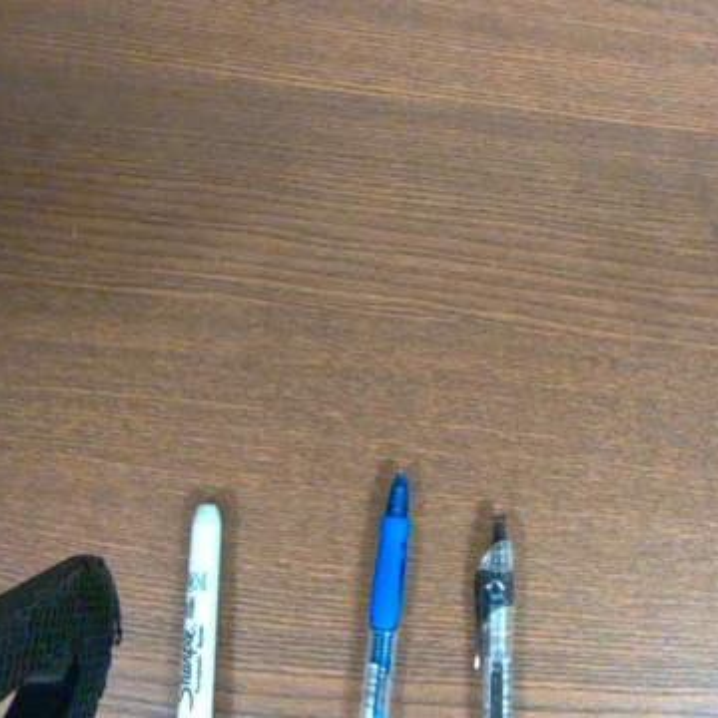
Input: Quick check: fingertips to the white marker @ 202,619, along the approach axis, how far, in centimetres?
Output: 9.9 centimetres more.
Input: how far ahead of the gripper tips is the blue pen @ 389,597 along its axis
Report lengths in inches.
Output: Around 4.1 inches forward.
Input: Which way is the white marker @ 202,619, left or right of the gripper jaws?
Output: Confirmed: left.
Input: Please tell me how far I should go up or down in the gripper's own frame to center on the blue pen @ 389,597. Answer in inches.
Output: You'd move 4.4 inches down.
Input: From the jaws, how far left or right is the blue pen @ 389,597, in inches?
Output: Approximately 0.7 inches left.
